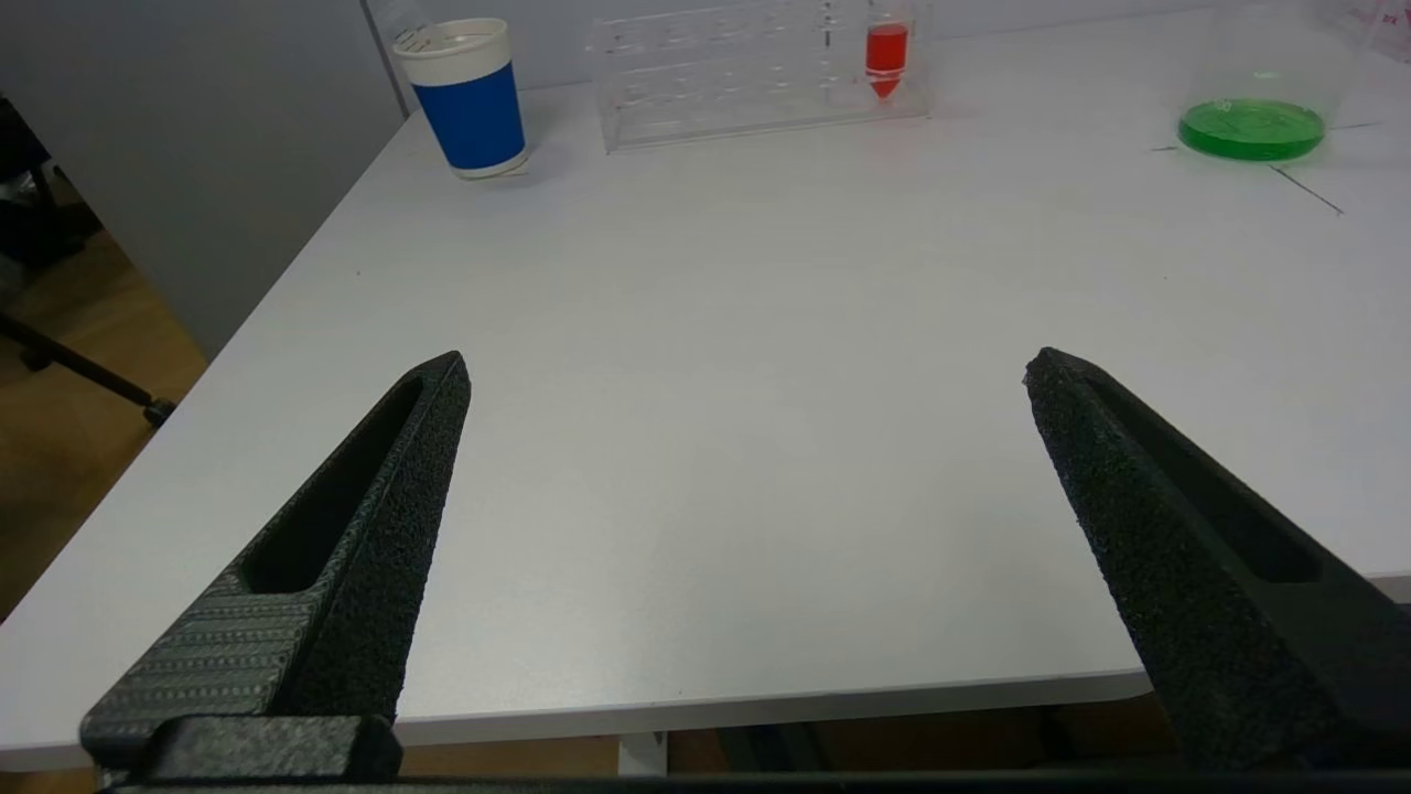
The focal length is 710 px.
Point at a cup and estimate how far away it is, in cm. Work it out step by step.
Pixel: (453, 53)
Edge pixels: (421, 106), (516, 92)
Span in the image = √((516 − 421)² + (106 − 92)²) = 96 px
Real span ≈ 6.7 cm
Distance = focal length × real span ÷ span in the image = 710 × 6.7 ÷ 96 = 49.6 cm
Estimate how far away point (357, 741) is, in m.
0.060
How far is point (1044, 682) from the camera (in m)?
0.208
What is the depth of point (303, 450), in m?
0.324
